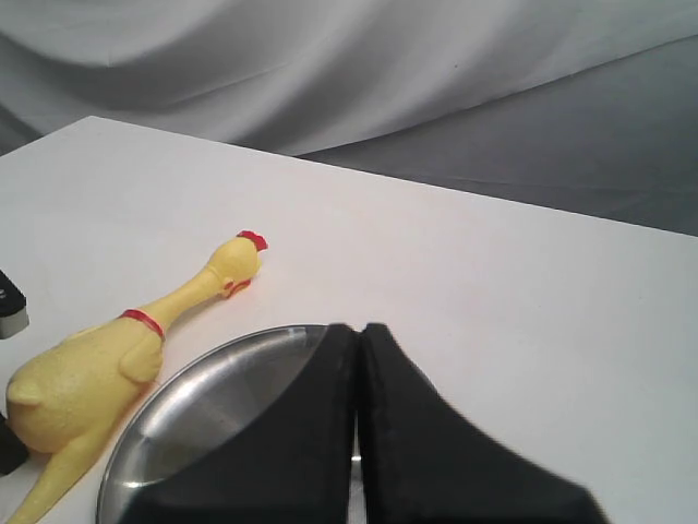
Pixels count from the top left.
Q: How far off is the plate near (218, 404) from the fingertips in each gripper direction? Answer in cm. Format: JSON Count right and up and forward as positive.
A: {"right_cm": -11.0, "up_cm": -22.2, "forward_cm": 28.7}
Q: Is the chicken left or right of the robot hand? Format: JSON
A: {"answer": "left"}
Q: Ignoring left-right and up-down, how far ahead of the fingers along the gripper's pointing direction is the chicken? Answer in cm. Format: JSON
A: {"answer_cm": 24.8}
